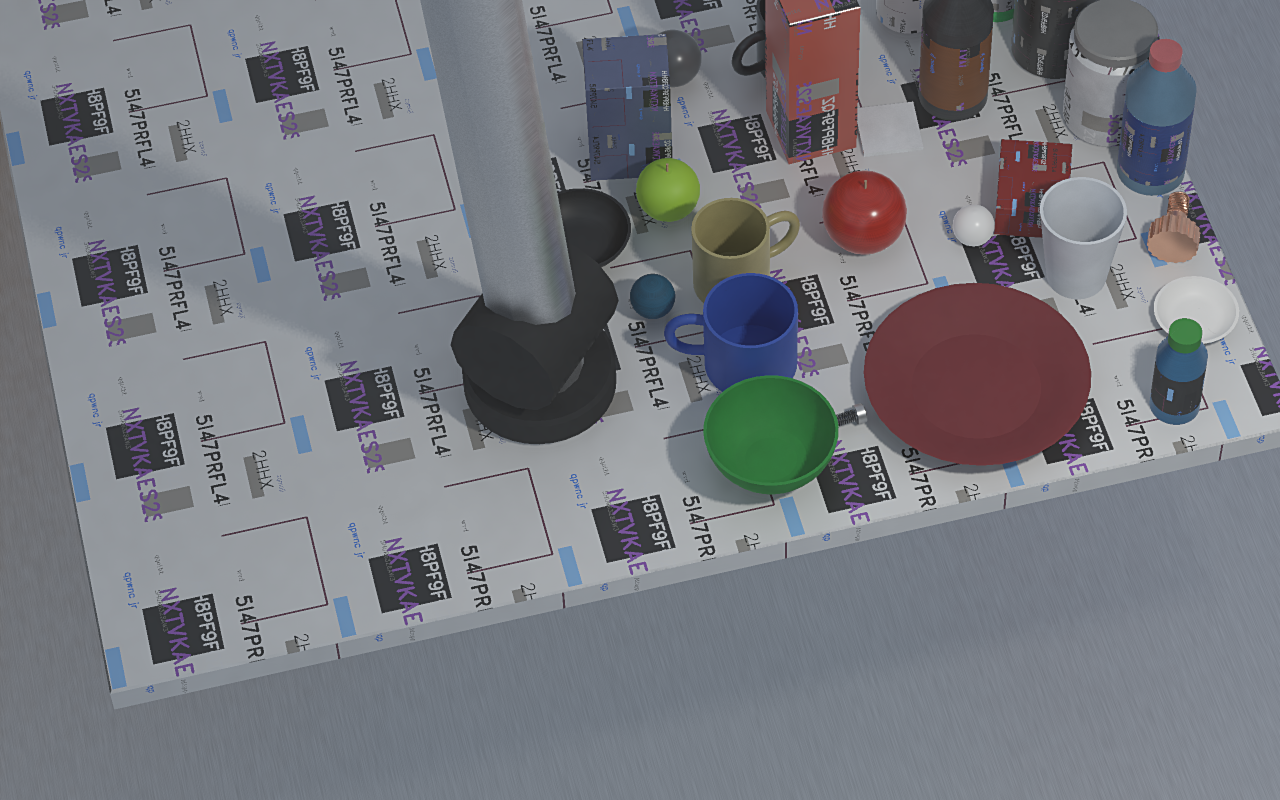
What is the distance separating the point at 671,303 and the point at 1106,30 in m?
0.490

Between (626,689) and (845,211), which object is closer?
(845,211)

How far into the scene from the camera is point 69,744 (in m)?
3.921

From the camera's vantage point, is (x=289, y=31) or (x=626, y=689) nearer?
(x=289, y=31)

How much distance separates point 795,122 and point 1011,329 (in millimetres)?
295

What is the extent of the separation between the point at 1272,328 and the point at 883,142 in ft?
2.690

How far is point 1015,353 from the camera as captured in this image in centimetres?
340.9

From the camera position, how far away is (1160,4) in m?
4.496

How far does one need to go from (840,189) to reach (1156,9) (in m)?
1.168

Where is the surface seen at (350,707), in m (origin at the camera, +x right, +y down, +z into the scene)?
(-0.311, 0.331, 3.937)

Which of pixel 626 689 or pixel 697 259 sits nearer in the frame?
pixel 697 259

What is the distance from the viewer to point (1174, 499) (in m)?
4.064

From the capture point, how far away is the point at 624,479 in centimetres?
334.3

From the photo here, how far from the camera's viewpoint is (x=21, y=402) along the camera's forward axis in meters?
4.190

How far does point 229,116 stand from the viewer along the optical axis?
361.4 cm

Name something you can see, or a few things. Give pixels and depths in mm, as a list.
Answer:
- box (1027, 183): 3481 mm
- cup (1080, 234): 3460 mm

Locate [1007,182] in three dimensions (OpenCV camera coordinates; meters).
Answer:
(0.350, -0.207, 3.483)

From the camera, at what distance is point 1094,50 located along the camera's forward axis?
11.348 feet
